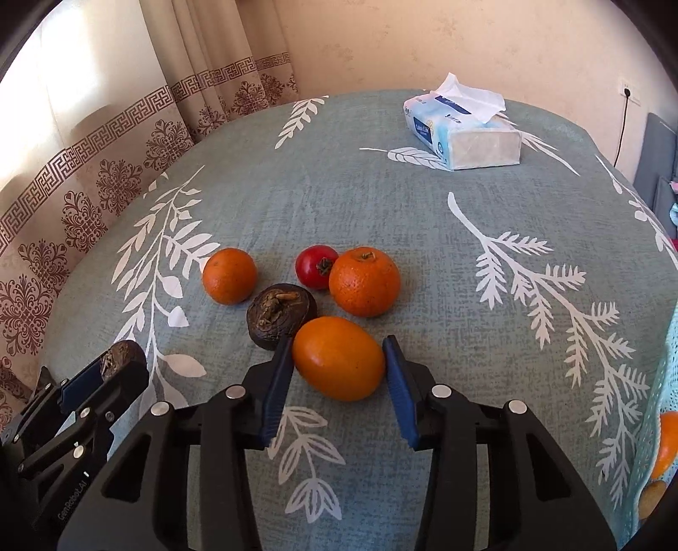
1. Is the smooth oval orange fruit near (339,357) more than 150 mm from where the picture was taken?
no
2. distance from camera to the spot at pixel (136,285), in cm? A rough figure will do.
Close to 21 cm.
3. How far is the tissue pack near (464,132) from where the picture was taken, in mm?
I'd say 186 mm.
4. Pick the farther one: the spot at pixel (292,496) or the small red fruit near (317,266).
It would be the small red fruit near (317,266).
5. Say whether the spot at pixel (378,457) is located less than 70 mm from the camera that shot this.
no
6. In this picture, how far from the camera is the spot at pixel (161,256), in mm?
Its depth is about 231 mm.
